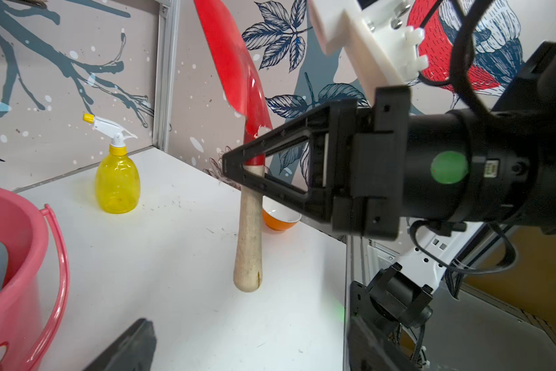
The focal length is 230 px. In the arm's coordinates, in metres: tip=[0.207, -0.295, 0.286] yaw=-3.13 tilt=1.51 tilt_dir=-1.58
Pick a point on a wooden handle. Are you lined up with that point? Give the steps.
Wooden handle: pixel (248, 275)
Going straight down, the gripper lands: below the picture
Error right in the picture ≈ 0.005 m
Error up in the picture ≈ 0.054 m
Picture right, in the arm's axes = (cos(yaw), sin(yaw)) = (cos(-3.13), sin(-3.13)) = (-1.000, -0.012)
Picture up, in the arm's axes = (-sin(yaw), cos(yaw)) = (0.012, -1.000)
Move = error right × picture right + error up × picture up = 0.005 × (-1.000, -0.012) + 0.054 × (0.012, -1.000) = (-0.004, -0.054) m
Goal = tip + move = (0.207, -0.295) + (-0.004, -0.054) = (0.203, -0.349) m
Length of the move = √((-0.004)² + (-0.054)²) = 0.054 m
Lined up (within 0.02 m)? 0.054 ≥ 0.02, so no
